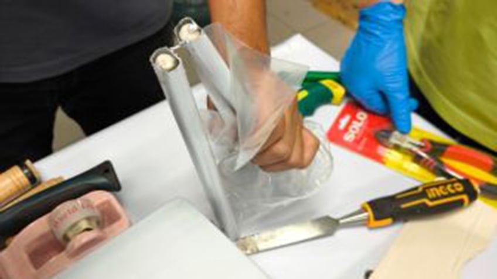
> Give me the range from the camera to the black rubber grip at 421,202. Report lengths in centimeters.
~73.2 centimeters
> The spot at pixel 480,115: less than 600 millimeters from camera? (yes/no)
No
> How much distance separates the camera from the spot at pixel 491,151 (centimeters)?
~82.1 centimeters
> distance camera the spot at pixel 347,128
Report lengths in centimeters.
~84.0 centimeters
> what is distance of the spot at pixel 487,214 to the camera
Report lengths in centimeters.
~74.4 centimeters
